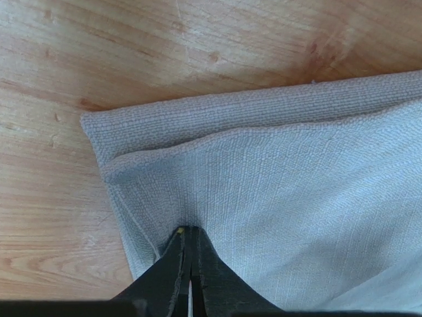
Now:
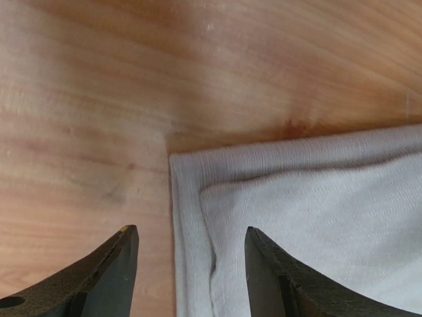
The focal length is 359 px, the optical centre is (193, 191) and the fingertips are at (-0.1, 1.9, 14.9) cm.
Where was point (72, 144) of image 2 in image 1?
out of view
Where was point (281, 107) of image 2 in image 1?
[303, 21]
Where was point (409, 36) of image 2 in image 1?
out of view
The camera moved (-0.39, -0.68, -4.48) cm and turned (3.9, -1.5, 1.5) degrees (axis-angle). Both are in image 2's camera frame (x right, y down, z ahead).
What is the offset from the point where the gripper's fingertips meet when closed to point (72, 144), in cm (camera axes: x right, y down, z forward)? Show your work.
Match in image 1: out of view, so can't triangulate
Estimated depth ≈ 13.4 cm
Right of the camera = (x - centre x) * depth / focal length = (72 - 193) * 13.4 / 359 = -4.5 cm
Down from the camera = (y - centre y) * depth / focal length = (144 - 191) * 13.4 / 359 = -1.8 cm
Offset = (right, down, depth) - fingertips = (-4.5, -1.8, 13.4) - (-0.1, 1.9, 14.9) = (-4.4, -3.7, -1.5) cm
Between the fingers? no
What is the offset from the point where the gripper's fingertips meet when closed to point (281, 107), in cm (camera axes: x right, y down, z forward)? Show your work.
Match in image 1: (303, 21)
Lens distortion: small
With the camera's turn undone = (303, 21) rotated by (-3.9, 1.5, -1.5) degrees = (306, 46)
Disparity in y = 46 - 107 = -61 px
Pixels from centre = 46 - 191 = -145 px
Depth = (focal length * move down - pixels from centre * move ahead) / disparity = (359 * (-0.68) - (-145) * (-4.48)) / (-61) = (-244.12 - 649.6) / (-61) = -893.72 / (-61) = 14.7 cm
Right of the camera = (x - centre x) * depth / focal length = (281 - 193) * 14.7 / 359 = 3.6 cm
Down from the camera = (y - centre y) * depth / focal length = (107 - 191) * 14.7 / 359 = -3.4 cm
Offset = (right, down, depth) - fingertips = (3.6, -3.4, 14.7) - (-0.1, 1.9, 14.9) = (3.7, -5.3, -0.2) cm
Between the fingers? no
